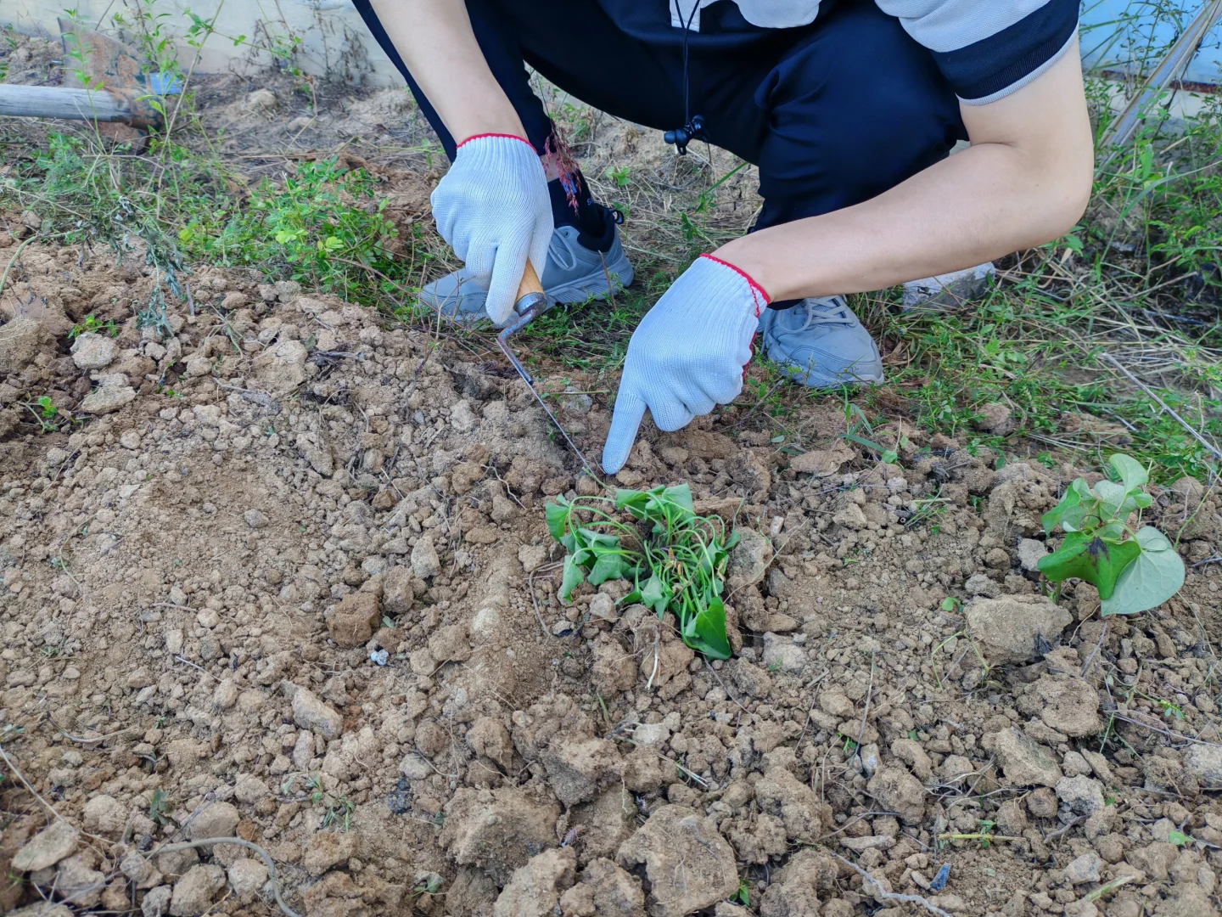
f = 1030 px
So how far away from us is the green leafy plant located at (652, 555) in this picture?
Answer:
Somewhere near 788 mm.
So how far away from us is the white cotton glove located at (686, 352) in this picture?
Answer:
Somewhere near 816 mm.
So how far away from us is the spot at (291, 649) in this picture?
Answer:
Somewhere near 773 mm.
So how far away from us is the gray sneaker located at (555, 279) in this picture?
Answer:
Somewhere near 1094 mm.
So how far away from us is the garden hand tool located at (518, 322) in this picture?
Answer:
Somewhere near 880 mm.
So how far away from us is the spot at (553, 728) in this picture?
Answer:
Somewhere near 713 mm.
